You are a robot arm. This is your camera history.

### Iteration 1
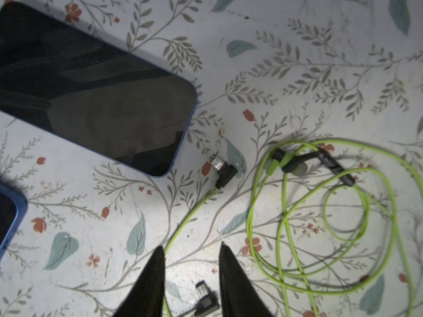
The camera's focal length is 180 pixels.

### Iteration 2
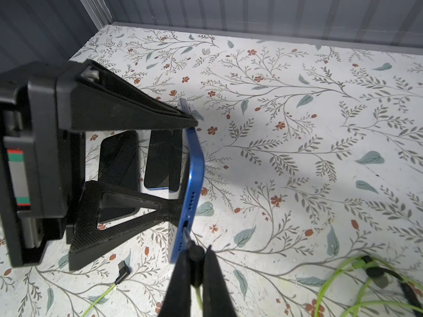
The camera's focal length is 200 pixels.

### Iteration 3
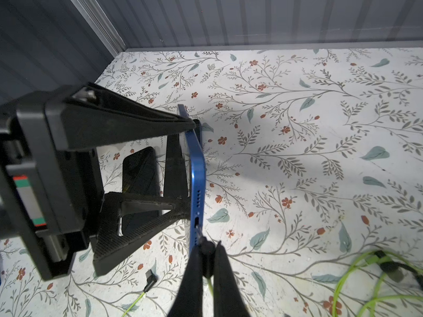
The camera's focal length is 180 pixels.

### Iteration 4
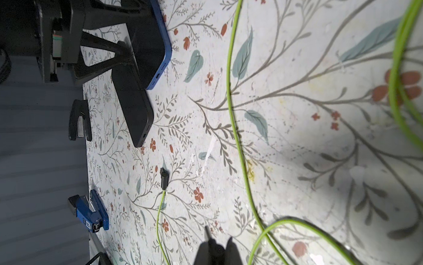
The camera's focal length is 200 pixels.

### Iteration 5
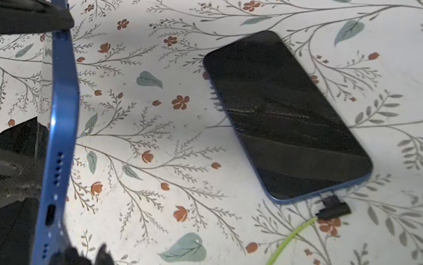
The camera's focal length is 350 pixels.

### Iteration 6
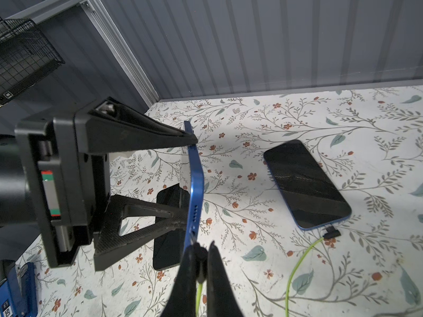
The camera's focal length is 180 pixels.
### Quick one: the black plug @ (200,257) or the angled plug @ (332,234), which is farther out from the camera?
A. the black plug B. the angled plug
B

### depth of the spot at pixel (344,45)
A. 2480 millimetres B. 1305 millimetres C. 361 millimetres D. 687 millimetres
C

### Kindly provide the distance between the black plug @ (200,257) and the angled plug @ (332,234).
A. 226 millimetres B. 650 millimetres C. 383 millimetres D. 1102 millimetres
A

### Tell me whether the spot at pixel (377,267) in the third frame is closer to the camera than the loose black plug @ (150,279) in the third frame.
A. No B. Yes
B

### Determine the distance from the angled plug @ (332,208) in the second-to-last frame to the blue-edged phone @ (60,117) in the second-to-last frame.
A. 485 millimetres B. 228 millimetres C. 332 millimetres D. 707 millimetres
B

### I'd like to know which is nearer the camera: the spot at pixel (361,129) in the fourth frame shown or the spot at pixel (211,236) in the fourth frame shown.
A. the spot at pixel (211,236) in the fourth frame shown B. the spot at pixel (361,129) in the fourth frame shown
B

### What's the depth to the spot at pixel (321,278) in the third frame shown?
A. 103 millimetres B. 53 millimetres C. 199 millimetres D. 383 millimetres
C

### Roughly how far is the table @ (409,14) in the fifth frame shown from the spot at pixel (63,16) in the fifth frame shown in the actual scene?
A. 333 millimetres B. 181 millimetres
A

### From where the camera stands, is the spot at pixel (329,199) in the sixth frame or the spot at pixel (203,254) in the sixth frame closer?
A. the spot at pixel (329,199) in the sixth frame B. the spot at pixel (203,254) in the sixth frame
B

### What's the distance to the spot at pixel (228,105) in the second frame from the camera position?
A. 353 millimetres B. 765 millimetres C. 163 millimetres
A

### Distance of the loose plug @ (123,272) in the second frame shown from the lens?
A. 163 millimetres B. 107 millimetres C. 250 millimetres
C

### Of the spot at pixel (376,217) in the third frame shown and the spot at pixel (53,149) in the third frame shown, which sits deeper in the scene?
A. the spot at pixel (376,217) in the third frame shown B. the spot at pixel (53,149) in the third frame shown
A

